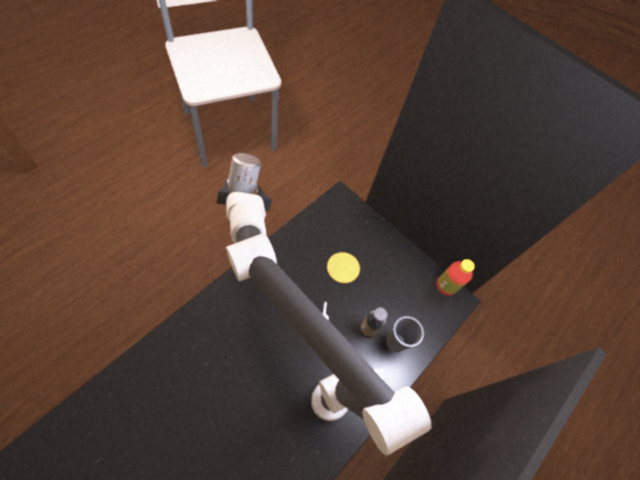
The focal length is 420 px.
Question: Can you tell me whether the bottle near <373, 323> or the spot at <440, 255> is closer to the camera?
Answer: bottle near <373, 323>

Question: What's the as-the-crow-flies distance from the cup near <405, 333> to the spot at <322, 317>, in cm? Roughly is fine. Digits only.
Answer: 46

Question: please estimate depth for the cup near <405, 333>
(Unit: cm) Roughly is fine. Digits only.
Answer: 105

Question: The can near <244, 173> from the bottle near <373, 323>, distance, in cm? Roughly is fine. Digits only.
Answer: 45

